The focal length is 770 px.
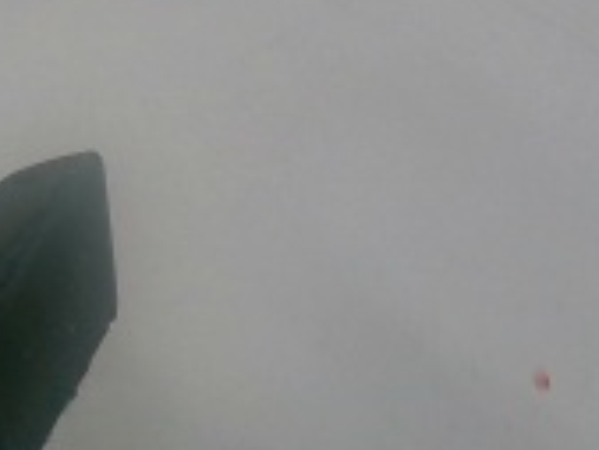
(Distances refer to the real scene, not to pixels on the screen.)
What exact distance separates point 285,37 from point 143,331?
0.129m

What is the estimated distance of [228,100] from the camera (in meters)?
0.232

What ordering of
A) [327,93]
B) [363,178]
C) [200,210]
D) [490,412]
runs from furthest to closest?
[327,93] > [363,178] > [200,210] > [490,412]

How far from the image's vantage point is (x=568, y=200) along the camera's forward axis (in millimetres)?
239

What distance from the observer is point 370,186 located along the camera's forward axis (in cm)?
22.2

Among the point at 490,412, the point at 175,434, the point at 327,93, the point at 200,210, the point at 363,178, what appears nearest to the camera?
the point at 175,434

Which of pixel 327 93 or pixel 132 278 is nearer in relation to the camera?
pixel 132 278

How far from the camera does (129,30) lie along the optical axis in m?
0.244

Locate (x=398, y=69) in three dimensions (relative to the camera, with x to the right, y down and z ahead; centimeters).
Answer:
(3.5, -5.5, 26.5)

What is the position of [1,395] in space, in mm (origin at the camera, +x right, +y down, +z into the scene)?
(-26, 15, 71)

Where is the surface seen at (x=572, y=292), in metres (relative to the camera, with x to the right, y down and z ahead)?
(0.076, 0.019, 0.212)

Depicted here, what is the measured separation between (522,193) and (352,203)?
0.059 m

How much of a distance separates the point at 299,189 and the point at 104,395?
0.079 metres

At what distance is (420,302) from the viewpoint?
0.196m

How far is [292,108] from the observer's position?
0.776ft

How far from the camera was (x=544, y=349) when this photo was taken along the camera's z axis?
0.642ft

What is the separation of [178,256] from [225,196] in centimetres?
2.5

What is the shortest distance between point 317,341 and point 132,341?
42 mm

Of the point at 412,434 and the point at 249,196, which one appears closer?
the point at 412,434

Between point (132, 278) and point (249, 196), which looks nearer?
point (132, 278)

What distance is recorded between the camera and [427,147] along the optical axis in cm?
24.0

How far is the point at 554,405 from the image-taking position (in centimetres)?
18.5

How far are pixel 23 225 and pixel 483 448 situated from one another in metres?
0.126
